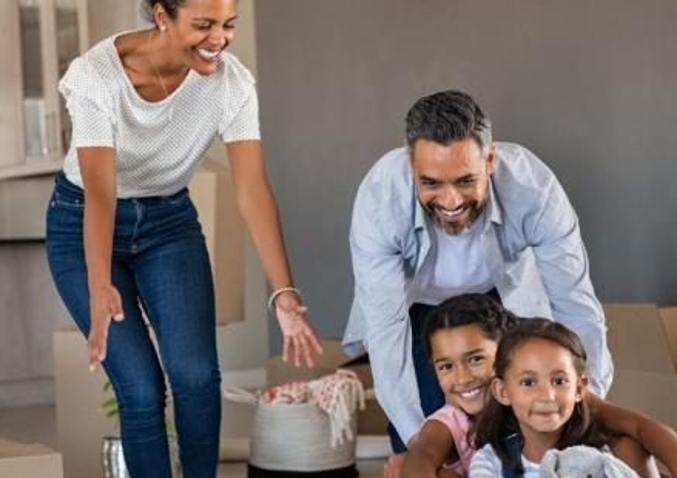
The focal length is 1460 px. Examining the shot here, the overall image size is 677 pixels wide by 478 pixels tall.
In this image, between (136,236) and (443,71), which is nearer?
(136,236)

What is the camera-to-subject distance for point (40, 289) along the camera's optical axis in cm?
672

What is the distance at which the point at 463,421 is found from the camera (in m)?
2.32

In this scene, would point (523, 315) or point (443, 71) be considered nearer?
point (523, 315)

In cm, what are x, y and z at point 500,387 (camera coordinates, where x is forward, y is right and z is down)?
(215, 24, 22)

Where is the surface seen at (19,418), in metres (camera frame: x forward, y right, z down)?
(6.04, -1.32, 0.74)

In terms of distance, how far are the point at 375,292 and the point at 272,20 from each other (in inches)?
125

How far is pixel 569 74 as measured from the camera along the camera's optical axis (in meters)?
4.35

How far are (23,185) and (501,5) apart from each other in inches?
163

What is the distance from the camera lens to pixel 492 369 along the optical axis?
232 centimetres

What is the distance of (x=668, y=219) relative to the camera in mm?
4152

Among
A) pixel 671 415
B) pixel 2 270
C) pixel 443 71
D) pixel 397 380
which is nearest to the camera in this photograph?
pixel 397 380

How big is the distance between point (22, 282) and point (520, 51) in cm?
306

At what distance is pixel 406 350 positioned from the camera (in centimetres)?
243

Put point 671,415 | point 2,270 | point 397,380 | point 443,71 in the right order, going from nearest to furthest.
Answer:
1. point 397,380
2. point 671,415
3. point 443,71
4. point 2,270

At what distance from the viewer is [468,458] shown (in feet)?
7.41

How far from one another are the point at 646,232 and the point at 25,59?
4282mm

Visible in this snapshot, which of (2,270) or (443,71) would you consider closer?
(443,71)

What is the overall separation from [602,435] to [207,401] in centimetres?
87

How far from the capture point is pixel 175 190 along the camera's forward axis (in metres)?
2.74

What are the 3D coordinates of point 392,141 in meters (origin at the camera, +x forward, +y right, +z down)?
(4.96, 0.18, -0.33)

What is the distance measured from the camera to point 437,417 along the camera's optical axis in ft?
7.63

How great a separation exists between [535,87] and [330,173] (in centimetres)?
102
